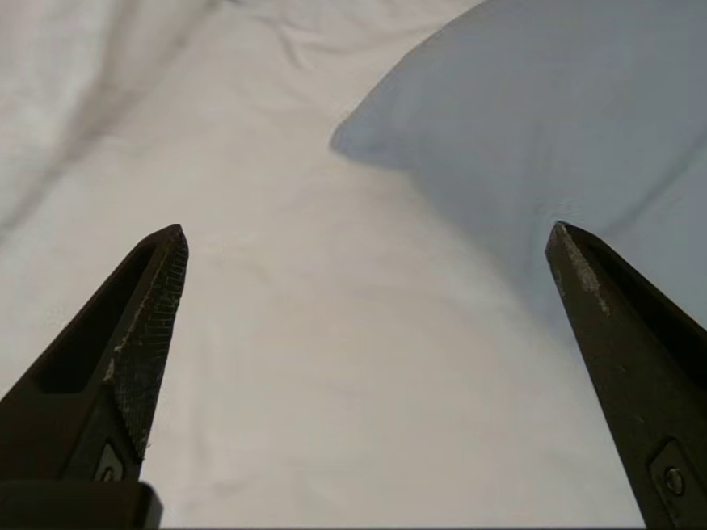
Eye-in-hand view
(1) how far away is pixel (502,414) from the camera in this shot
In m, please. Format: JSON
Solution: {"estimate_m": 0.410}
(2) Which one is deeper in the image, pixel (417,258) or pixel (77,49)? Format: JSON
Solution: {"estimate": "pixel (77,49)"}
(3) how far past pixel (538,233) is pixel (231,55), depth-wise
In m, please. Format: JSON
Solution: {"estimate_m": 0.445}
(4) Which is nearer to the camera, would you say: pixel (376,464) or pixel (216,285)? Format: JSON
Solution: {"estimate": "pixel (376,464)"}
(5) What is the distance between pixel (538,233) and pixel (376,464), measured point to point, in m? Format: JSON
Solution: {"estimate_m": 0.243}
